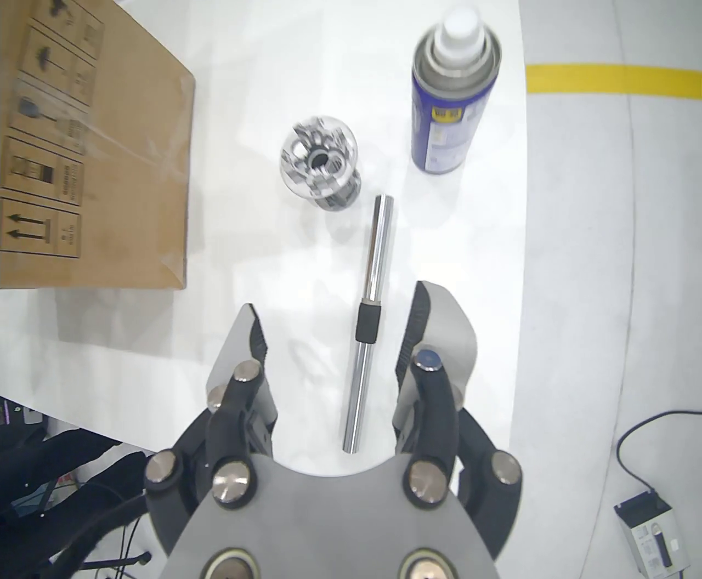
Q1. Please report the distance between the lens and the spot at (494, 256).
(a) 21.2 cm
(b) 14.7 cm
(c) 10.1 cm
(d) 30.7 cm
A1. a

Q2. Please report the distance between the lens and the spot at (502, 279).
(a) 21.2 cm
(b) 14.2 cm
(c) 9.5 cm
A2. a

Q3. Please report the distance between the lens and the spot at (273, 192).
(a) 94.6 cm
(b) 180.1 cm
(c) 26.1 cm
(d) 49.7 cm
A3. c

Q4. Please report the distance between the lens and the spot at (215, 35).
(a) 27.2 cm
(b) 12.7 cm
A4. a

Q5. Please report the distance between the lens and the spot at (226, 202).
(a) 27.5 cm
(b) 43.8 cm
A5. a

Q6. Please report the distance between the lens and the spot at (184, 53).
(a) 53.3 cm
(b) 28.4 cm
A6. b

